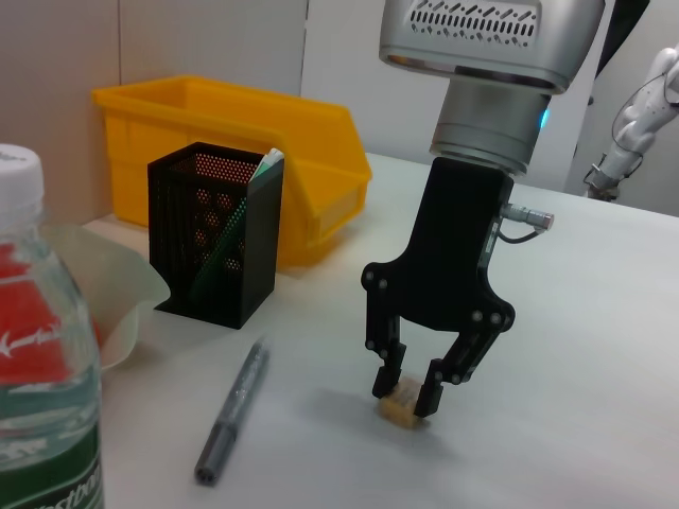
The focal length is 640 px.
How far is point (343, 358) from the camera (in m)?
0.441
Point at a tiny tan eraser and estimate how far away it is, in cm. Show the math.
Pixel: (397, 407)
Endpoints: (379, 404), (415, 403)
Size in pixels = sqrt((415 - 379)^2 + (404 - 403)^2) = 36 px
Physical size: about 2.1 cm
Depth = focal length * physical size / size in pixels = 640 * 2.1 / 36 = 37.3 cm
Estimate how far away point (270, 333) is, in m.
0.461
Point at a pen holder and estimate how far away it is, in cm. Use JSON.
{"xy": [213, 217], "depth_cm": 42.9}
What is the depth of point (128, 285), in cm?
41.0
